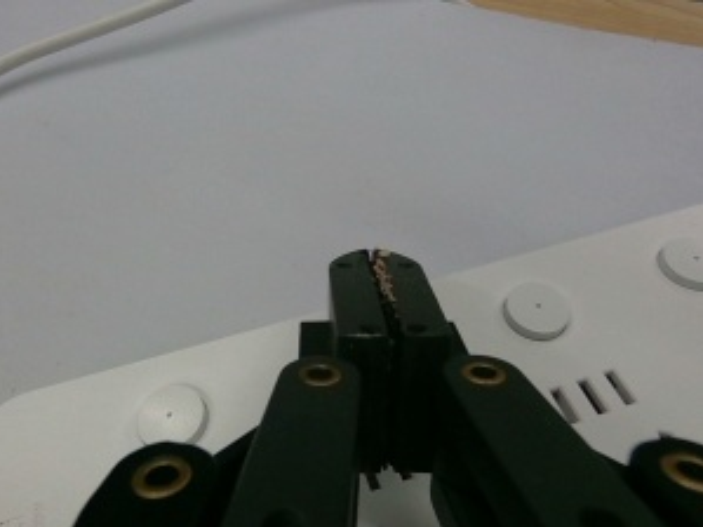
(1) Quick one: is the round switch button near column 534, row 309 under 30 mm wide?
Solution: Yes.
